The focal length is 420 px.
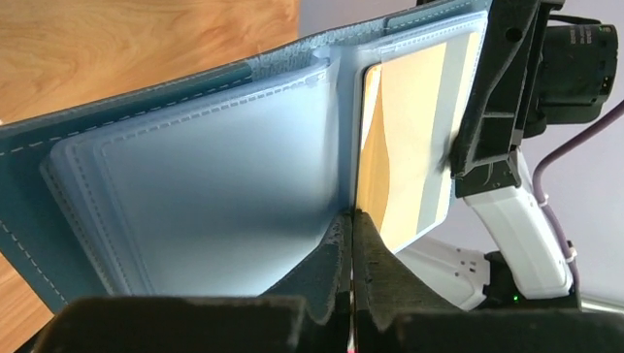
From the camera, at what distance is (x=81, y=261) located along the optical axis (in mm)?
103

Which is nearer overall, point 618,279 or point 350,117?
point 350,117

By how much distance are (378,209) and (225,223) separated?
2.26 inches

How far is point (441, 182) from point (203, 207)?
103mm

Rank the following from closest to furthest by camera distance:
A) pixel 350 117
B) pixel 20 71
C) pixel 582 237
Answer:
pixel 350 117
pixel 20 71
pixel 582 237

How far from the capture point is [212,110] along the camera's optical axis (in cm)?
9.8

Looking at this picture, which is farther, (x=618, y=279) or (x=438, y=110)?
(x=618, y=279)

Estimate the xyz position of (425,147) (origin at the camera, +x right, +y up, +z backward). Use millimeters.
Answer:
(42, 11, -151)

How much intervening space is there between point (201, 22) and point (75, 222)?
35.3 cm

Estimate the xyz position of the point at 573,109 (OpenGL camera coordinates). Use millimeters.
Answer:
(185, 48, -277)

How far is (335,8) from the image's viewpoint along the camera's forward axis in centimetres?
68.0

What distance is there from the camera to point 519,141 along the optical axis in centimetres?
23.0

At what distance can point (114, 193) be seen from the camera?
0.096m

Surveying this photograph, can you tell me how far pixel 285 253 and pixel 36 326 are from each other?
0.251 meters

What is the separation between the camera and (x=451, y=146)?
164 mm

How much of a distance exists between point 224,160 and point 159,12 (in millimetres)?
291

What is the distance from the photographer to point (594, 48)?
0.254 meters

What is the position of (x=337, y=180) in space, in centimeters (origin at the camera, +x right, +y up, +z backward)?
(0.8, -0.1, -13.2)

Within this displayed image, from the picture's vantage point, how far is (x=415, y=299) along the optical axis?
74 mm

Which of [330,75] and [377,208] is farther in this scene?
[377,208]

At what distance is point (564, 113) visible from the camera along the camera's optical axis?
0.931 feet

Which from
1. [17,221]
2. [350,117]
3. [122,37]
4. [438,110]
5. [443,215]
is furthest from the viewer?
[122,37]

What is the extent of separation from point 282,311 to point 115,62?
0.327 m
